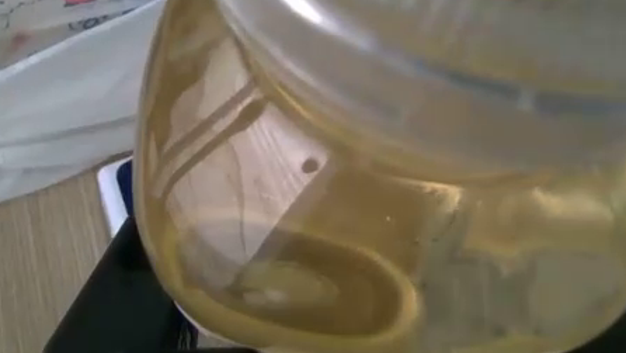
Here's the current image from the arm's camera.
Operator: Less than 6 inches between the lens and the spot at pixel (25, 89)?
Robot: no
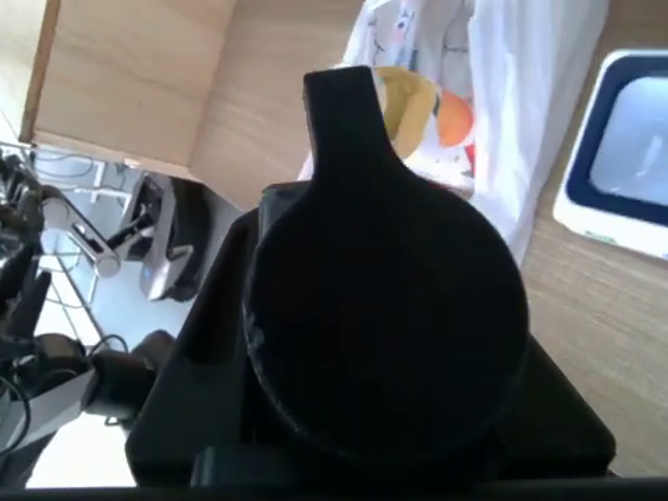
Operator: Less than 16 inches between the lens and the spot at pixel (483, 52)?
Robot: yes
